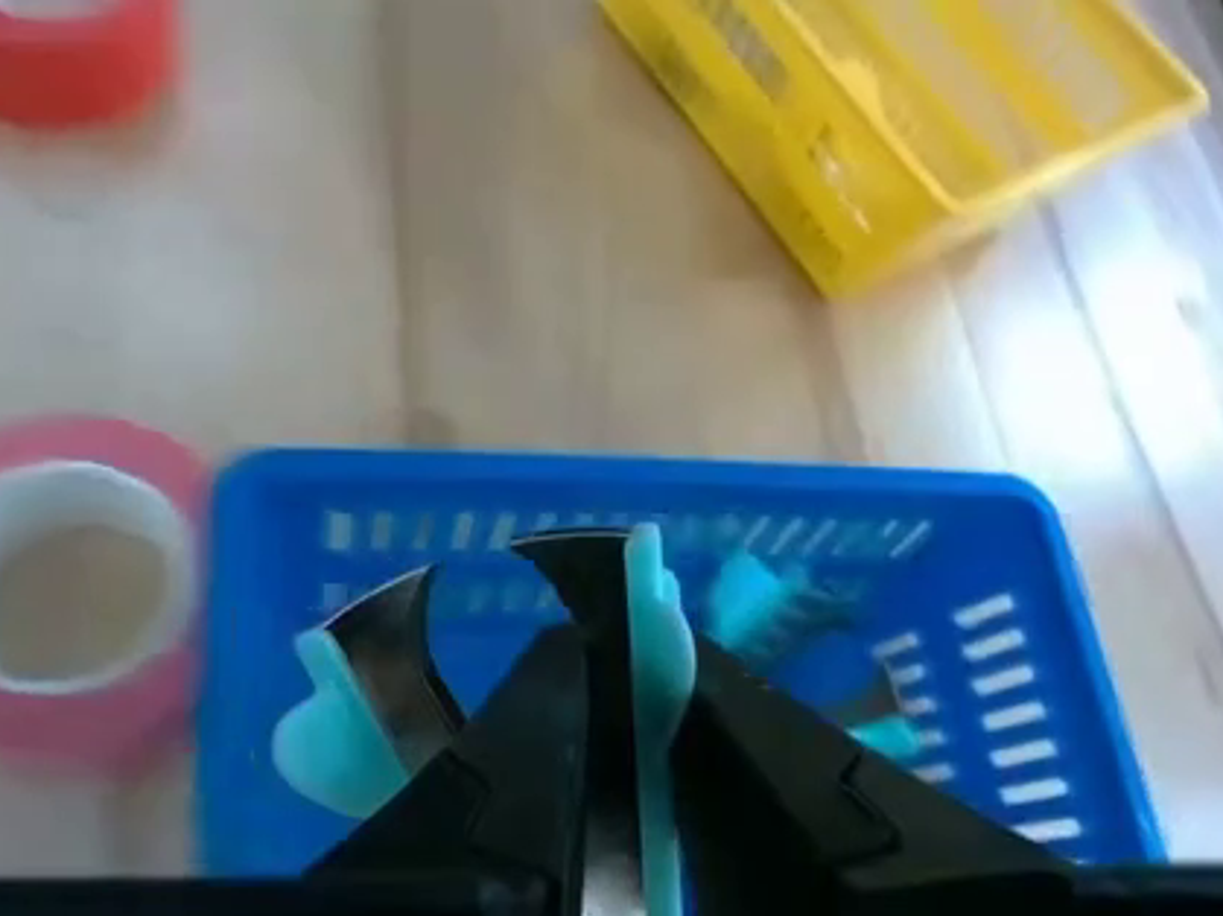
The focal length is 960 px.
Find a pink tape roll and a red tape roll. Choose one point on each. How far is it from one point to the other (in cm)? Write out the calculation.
Pink tape roll: at (42, 476), depth ≈ 17.0 cm
Red tape roll: at (42, 71), depth ≈ 21.4 cm
Gap across the image ≈ 9.7 cm
Depth gap = 21.4 - 17.0 = 4.4 cm
Distance = √(gap across the image² + depth gap²) = √(9.7² + 4.4²) = 10.7 cm
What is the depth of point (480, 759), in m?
0.076
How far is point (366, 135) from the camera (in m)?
0.253
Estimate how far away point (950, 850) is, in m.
0.063
